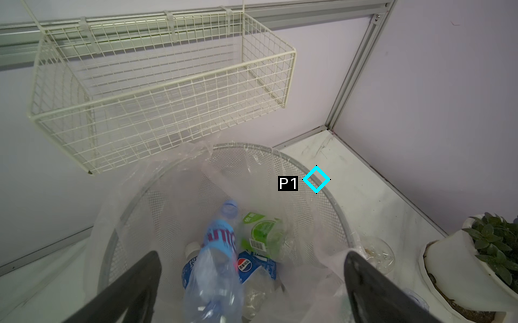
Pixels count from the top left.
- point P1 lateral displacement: 8.8 centimetres right
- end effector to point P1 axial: 15.0 centimetres
